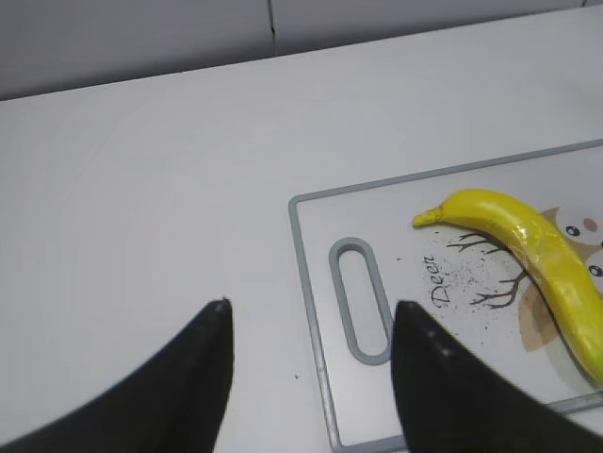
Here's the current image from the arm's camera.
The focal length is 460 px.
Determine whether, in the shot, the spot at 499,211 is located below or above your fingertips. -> The spot at 499,211 appears above the fingertips in the shot.
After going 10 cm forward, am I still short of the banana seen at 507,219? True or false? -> True.
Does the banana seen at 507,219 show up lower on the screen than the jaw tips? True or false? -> False.
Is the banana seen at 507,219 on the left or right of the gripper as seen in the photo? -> Hmm, right.
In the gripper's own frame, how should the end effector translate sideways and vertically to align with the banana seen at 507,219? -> It's 16.4 cm right and 6.8 cm down.
